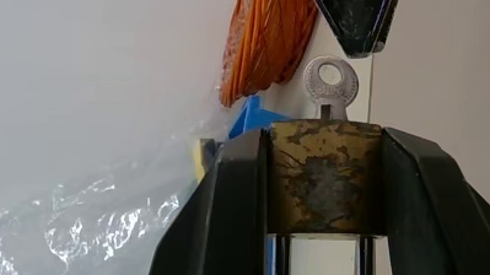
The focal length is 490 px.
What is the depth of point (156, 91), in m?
0.67
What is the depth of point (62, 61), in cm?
65.3
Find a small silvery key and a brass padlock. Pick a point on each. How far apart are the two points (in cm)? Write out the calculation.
Small silvery key: pixel (328, 86), depth ≈ 10.2 cm
Brass padlock: pixel (323, 179), depth ≈ 9.2 cm
Difference in the image plane ≈ 1.8 cm
Depth difference = 10.2 - 9.2 = 1.0 cm
Distance = sqrt(difference in the image plane^2 + depth difference^2) = sqrt(1.8^2 + 1.0^2) = 2.1 cm
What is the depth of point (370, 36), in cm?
10.3
